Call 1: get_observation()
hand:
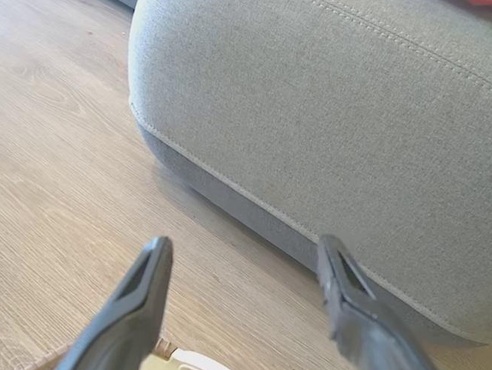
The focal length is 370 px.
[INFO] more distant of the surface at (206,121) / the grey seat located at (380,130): the surface at (206,121)
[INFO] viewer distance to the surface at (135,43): 17.7 inches
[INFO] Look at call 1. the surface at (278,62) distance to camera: 14.0 inches
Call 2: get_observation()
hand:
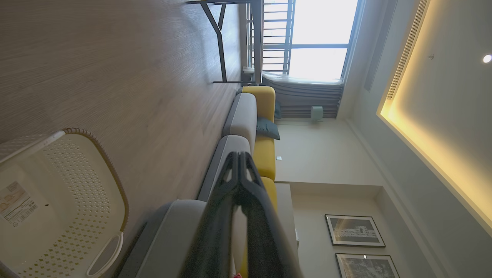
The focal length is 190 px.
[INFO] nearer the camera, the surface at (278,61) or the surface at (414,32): the surface at (414,32)
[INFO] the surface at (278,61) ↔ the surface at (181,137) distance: 117.9 inches
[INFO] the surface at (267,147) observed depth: 102.7 inches
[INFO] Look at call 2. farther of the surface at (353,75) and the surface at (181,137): the surface at (353,75)
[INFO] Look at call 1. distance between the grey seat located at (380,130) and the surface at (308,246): 6.8 inches
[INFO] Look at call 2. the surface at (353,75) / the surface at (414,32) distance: 44.9 inches
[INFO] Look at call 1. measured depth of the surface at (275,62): 14.0 inches
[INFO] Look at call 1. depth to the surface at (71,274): 17.4 inches
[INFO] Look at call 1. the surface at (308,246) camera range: 17.4 inches
